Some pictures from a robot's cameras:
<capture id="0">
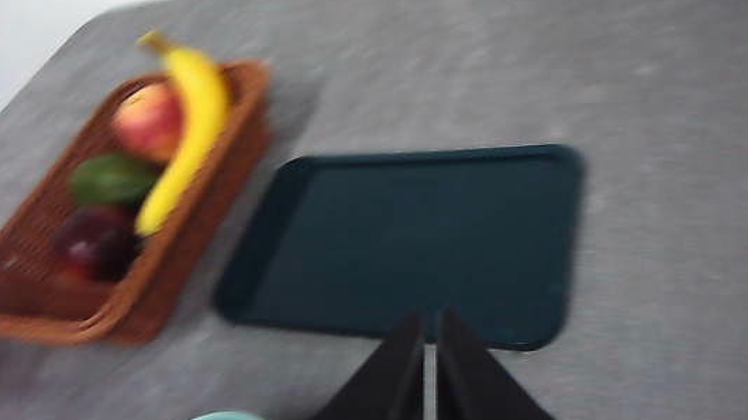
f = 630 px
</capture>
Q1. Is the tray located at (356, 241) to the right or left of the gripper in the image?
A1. left

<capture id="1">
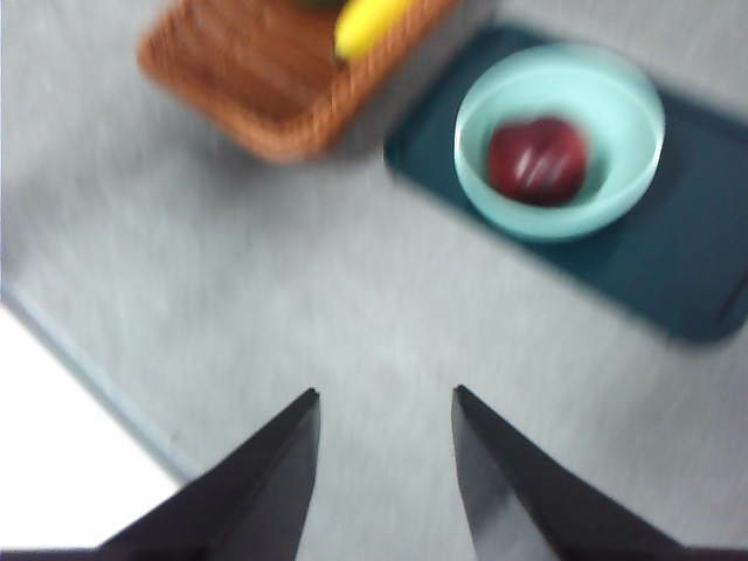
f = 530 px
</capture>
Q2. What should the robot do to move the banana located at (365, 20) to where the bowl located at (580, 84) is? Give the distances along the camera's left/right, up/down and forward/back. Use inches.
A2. right by 5.5, then down by 2.5, then back by 1.8

